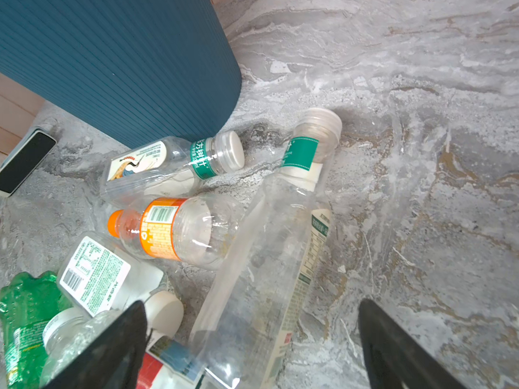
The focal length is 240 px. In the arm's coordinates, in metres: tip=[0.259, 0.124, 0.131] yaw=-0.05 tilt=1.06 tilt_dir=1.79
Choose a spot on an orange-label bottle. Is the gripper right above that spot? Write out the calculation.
Orange-label bottle: at (161, 210)
Going straight down, the gripper lands at: (314, 319)
Offset right in the picture: about -0.114 m
Offset up in the picture: about 0.082 m
Picture right, in the arm's axes = (cos(yaw), sin(yaw)) = (cos(-0.05), sin(-0.05)) = (0.999, -0.050)
Picture up, in the arm's axes = (-sin(yaw), cos(yaw)) = (0.050, 0.999)
Move = offset right * picture right + offset up * picture up = -0.114 * (0.999, -0.050) + 0.082 * (0.050, 0.999) = (-0.110, 0.088) m
Goal = tip + move = (0.259, 0.124) + (-0.110, 0.088) = (0.149, 0.212) m
Distance to move = sqrt((-0.110)^2 + 0.088^2) = 0.141 m
Lined up (within 0.02 m)? 0.141 >= 0.02, so no
